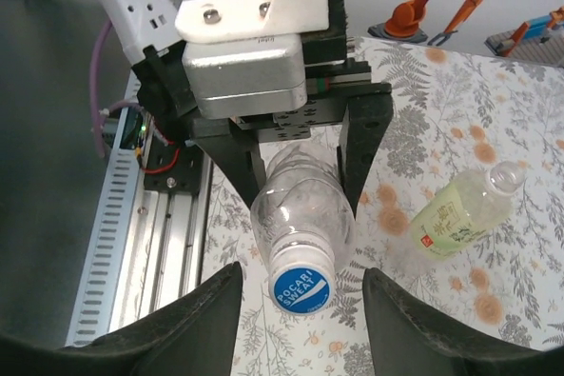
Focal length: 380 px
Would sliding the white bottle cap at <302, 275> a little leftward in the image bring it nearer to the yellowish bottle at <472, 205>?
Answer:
No
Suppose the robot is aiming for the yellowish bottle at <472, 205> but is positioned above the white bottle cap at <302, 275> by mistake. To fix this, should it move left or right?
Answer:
Right
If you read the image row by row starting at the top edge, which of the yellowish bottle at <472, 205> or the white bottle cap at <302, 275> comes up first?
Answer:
The yellowish bottle
